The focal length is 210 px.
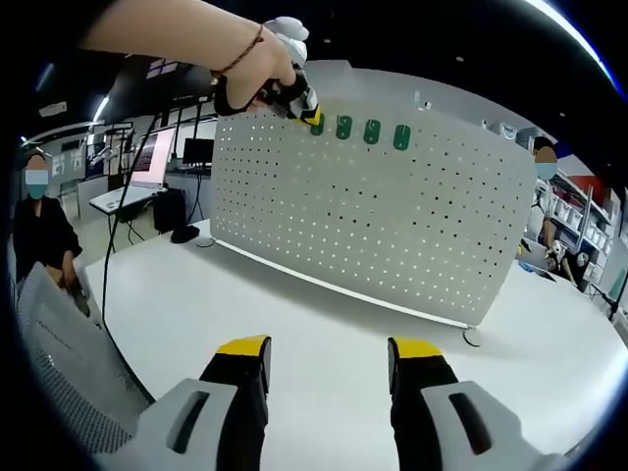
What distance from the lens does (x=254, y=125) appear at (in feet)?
1.254

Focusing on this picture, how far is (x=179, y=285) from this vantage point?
329 millimetres

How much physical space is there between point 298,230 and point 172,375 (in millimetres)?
345

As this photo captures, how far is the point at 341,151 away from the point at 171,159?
5.527 meters

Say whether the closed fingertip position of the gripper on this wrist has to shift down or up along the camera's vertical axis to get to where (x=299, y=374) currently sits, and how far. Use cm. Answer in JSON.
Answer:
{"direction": "down", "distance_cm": 11.8}

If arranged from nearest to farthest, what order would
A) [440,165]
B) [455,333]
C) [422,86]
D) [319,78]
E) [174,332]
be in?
[174,332]
[440,165]
[455,333]
[422,86]
[319,78]

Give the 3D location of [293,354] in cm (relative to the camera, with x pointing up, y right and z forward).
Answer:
(-15.9, -4.6, 25.7)

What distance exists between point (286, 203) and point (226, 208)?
0.613 ft

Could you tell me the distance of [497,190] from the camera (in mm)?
254

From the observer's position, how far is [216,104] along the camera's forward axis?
0.545ft

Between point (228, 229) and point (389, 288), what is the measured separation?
0.413 m

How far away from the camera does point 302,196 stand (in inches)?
15.38

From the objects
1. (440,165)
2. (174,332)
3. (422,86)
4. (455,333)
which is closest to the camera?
(174,332)

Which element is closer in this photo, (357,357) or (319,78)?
(357,357)

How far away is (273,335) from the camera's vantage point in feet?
0.929

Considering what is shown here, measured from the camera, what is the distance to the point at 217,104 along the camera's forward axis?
16.5 cm

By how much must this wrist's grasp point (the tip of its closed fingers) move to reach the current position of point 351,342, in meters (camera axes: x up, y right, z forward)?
(-0.103, 0.028, 0.166)

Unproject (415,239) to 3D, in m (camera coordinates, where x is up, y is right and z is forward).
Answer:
(0.002, 0.154, 0.336)

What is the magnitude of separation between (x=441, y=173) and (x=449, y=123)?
3.55 inches

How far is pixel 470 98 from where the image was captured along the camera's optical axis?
5.893 ft

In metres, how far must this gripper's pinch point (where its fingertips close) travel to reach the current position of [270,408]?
0.160

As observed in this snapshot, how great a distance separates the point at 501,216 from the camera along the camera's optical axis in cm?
26.2

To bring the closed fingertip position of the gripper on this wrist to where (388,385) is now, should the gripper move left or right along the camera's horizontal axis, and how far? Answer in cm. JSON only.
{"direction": "right", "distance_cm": 7.2}

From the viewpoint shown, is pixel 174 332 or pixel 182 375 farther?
pixel 174 332

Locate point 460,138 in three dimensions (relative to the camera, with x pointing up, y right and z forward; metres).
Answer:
(0.166, 0.218, 0.255)

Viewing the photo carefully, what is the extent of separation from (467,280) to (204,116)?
5.680 m
